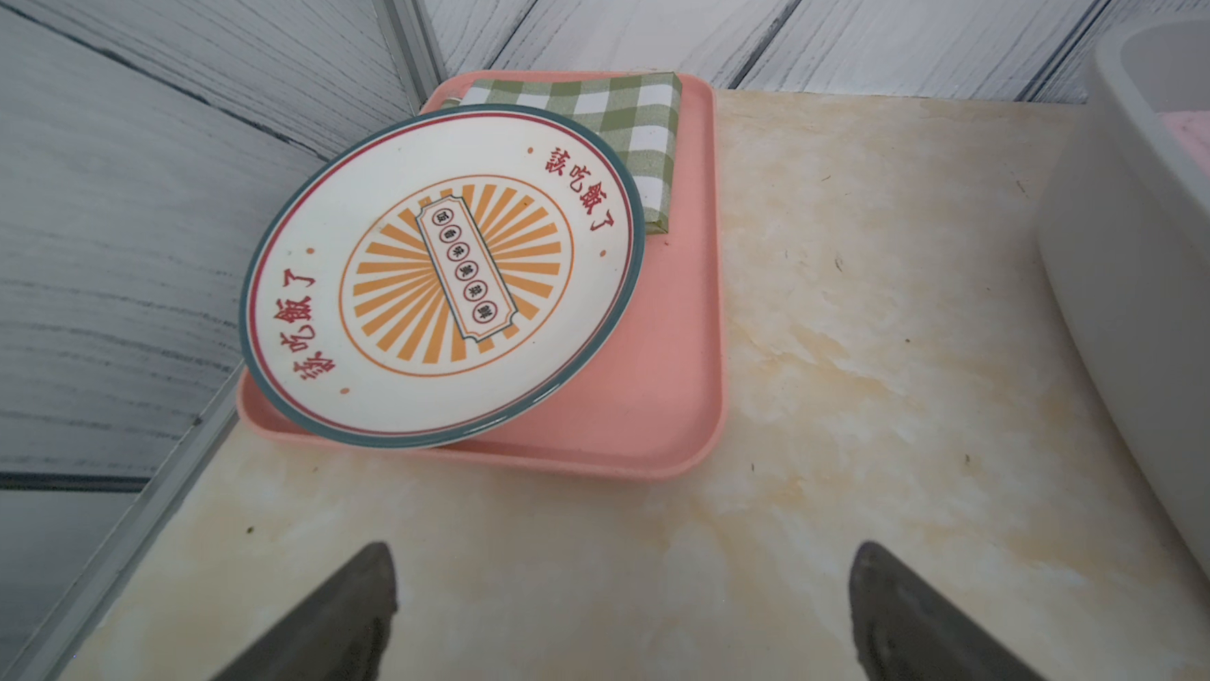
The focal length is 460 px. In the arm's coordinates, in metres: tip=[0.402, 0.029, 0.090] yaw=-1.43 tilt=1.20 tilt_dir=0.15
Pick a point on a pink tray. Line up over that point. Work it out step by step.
Pink tray: pixel (635, 417)
Going straight down, the gripper lands at: (612, 623)
Offset right in the image ≈ 0.011 m
Offset up in the image ≈ 0.069 m
Image right, in the arm's axes = (cos(yaw), sin(yaw)) = (cos(-1.43), sin(-1.43)) = (0.140, -0.990)
Image up, in the arm's axes = (-sin(yaw), cos(yaw)) = (0.990, 0.140)
Move = offset right × image right + offset up × image up = 0.011 × (0.140, -0.990) + 0.069 × (0.990, 0.140) = (0.070, -0.001) m
Goal = tip + move = (0.402, 0.029) + (0.070, -0.001) = (0.472, 0.028) m
Length of the move = √(0.070² + (-0.001)²) = 0.070 m
Lined up to begin with (within 0.02 m)? 0.070 ≥ 0.02, so no
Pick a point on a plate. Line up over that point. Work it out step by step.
Plate: pixel (448, 260)
Going straight down, the gripper lands at: (612, 623)
Offset right in the image ≈ -0.086 m
Offset up in the image ≈ 0.150 m
Image right, in the arm's axes = (cos(yaw), sin(yaw)) = (cos(-1.43), sin(-1.43)) = (0.140, -0.990)
Image up, in the arm's axes = (-sin(yaw), cos(yaw)) = (0.990, 0.140)
Move = offset right × image right + offset up × image up = -0.086 × (0.140, -0.990) + 0.150 × (0.990, 0.140) = (0.136, 0.106) m
Goal = tip + move = (0.402, 0.029) + (0.136, 0.106) = (0.538, 0.135) m
Length of the move = √(0.136² + 0.106²) = 0.172 m
Lined up to begin with (within 0.02 m)? 0.172 ≥ 0.02, so no
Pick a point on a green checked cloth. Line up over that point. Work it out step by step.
Green checked cloth: pixel (625, 109)
Going straight down, the gripper lands at: (612, 623)
Offset right in the image ≈ 0.013 m
Offset up in the image ≈ 0.280 m
Image right, in the arm's axes = (cos(yaw), sin(yaw)) = (cos(-1.43), sin(-1.43)) = (0.140, -0.990)
Image up, in the arm's axes = (-sin(yaw), cos(yaw)) = (0.990, 0.140)
Move = offset right × image right + offset up × image up = 0.013 × (0.140, -0.990) + 0.280 × (0.990, 0.140) = (0.279, 0.026) m
Goal = tip + move = (0.402, 0.029) + (0.279, 0.026) = (0.681, 0.055) m
Length of the move = √(0.279² + 0.026²) = 0.280 m
Lined up to begin with (within 0.02 m)? 0.280 ≥ 0.02, so no
